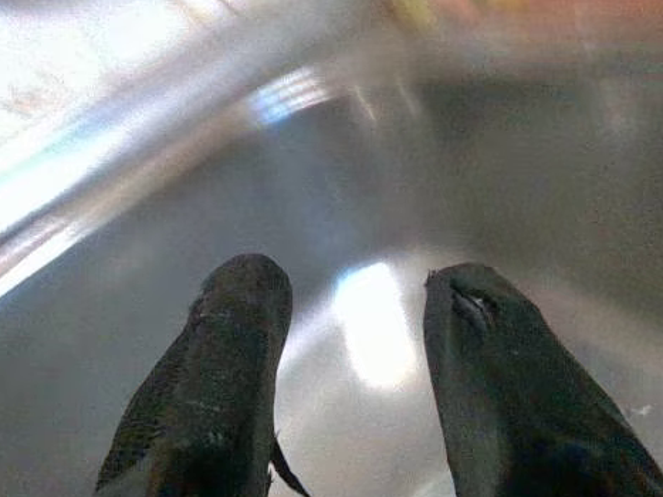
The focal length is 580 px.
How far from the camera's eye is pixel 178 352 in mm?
71

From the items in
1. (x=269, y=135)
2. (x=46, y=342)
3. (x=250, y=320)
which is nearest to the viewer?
(x=250, y=320)

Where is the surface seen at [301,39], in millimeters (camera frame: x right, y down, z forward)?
(-18, -125, 341)

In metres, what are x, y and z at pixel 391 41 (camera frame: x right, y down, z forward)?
(0.031, -0.108, 0.302)

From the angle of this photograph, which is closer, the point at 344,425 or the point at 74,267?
the point at 74,267

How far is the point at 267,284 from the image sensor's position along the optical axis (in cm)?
8.8

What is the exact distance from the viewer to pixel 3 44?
0.29 metres

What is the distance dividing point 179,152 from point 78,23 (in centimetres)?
10.8

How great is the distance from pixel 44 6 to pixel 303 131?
0.15 m

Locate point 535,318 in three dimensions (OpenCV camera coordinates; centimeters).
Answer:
(2.8, 1.0, 7.8)

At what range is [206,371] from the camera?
6.6 centimetres

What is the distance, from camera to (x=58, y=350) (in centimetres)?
26.2

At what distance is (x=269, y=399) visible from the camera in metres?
0.07

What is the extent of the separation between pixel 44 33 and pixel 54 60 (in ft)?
0.05

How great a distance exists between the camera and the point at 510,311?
7.9cm

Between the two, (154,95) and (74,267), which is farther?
(154,95)

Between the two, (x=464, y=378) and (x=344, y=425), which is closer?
(x=464, y=378)

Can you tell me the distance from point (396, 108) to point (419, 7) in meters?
0.06

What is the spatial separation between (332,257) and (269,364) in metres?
0.28

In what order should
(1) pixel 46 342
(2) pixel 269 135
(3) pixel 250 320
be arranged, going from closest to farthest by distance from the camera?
1. (3) pixel 250 320
2. (1) pixel 46 342
3. (2) pixel 269 135

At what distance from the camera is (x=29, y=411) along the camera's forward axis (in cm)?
25.4

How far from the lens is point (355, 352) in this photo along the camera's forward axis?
34.6cm
